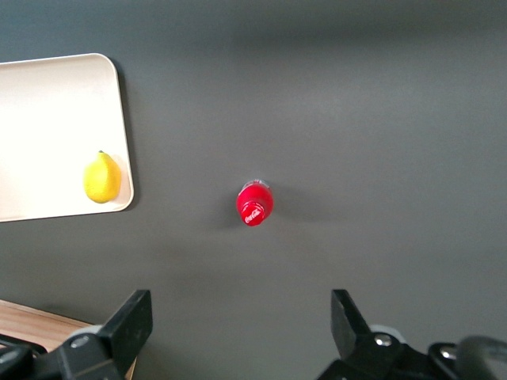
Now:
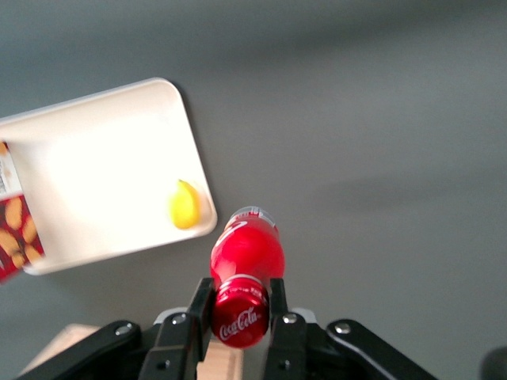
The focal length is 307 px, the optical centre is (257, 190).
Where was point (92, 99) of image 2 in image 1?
[34, 63]
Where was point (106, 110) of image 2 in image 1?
[46, 75]
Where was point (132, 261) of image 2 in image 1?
[44, 228]
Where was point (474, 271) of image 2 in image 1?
[388, 296]
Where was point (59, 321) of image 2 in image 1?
out of view
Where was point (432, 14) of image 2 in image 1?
[360, 36]
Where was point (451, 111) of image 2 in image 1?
[374, 128]
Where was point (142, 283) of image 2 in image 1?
[50, 253]
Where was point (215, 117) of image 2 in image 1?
[146, 99]
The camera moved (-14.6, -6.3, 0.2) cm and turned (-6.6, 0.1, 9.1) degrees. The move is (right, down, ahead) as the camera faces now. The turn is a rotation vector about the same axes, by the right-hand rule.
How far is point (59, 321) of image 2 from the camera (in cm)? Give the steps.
Same point in image 1: out of view, so can't triangulate
Depth by eye ≈ 56.6 cm
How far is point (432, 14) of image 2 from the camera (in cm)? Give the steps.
Same point in image 1: (360, 36)
Lens distortion: small
With the camera's turn undone = (360, 36) rotated by (6.6, -0.1, -9.1) degrees = (336, -27)
Parallax in x = 336 − 432 = -96 px
Pixels from centre = 336 − 257 = 79 px
Depth = (focal length × move right − pixels from centre × move ahead) / parallax = (307 × (-14.6) − 79 × 0.2) / (-96) = (-4482.2 − 15.8) / (-96) = -4498 / (-96) = 46.9 cm
